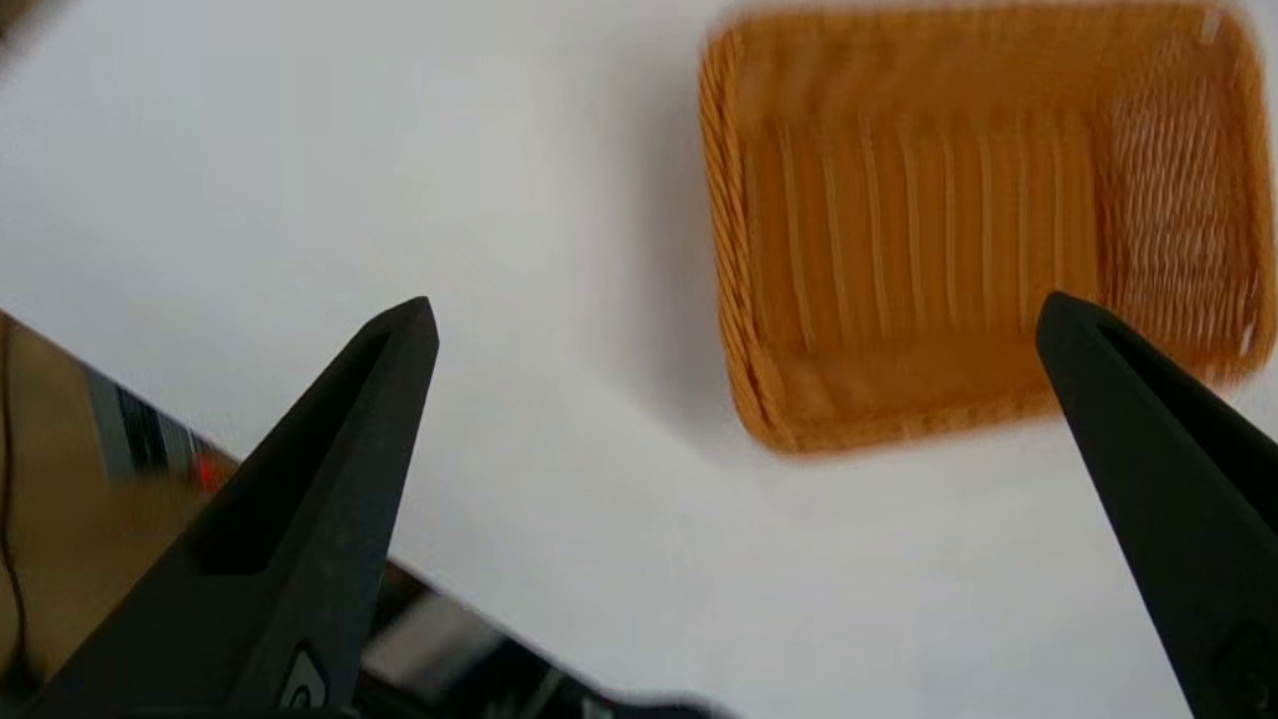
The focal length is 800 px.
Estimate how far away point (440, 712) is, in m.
0.412
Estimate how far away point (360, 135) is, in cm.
37.6
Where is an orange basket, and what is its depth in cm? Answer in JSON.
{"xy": [978, 155], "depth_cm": 45.2}
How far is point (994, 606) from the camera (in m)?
0.477
